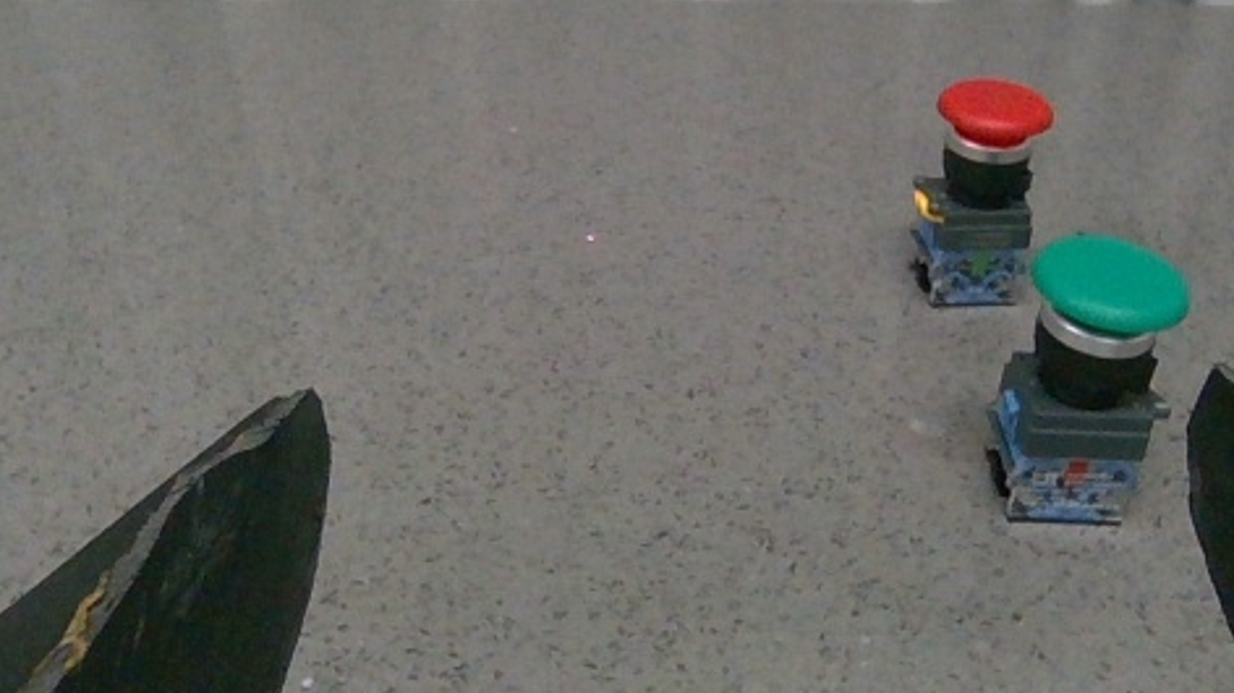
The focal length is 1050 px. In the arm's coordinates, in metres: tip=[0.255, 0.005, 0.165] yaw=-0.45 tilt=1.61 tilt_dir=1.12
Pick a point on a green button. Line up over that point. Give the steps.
Green button: pixel (1101, 283)
Where the gripper would land: below the picture
Gap right in the picture: about 0.103 m
Gap up in the picture: about 0.132 m
Picture right, in the arm's axes = (cos(yaw), sin(yaw)) = (cos(-0.45), sin(-0.45)) = (0.900, -0.435)
Picture up, in the arm's axes = (-sin(yaw), cos(yaw)) = (0.435, 0.900)
Move = gap right * picture right + gap up * picture up = 0.103 * (0.900, -0.435) + 0.132 * (0.435, 0.900) = (0.150, 0.074) m
Target = tip + move = (0.255, 0.005) + (0.150, 0.074) = (0.405, 0.079) m
Distance to move = sqrt(0.150^2 + 0.074^2) = 0.167 m
Lined up before moving (within 0.02 m)? 0.167 >= 0.02, so no
